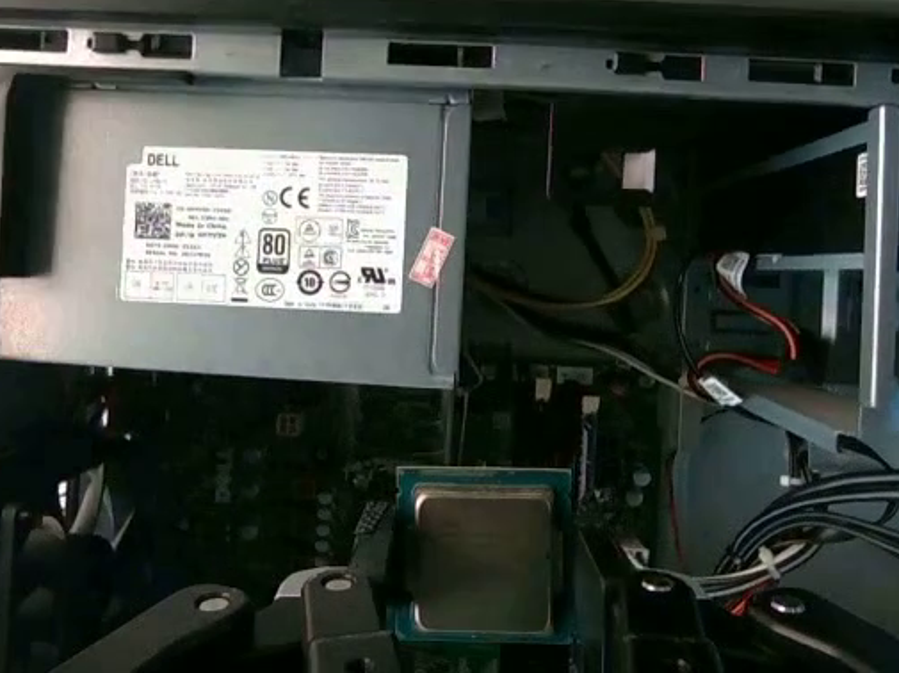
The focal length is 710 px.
From the viewpoint of this photo, the grey power-supply box located at (242, 232) is 192 mm away.
Measured across, the grey power-supply box located at (242, 232) comes to 78 mm.
The length of the grey power-supply box located at (242, 232) is about 122 mm.
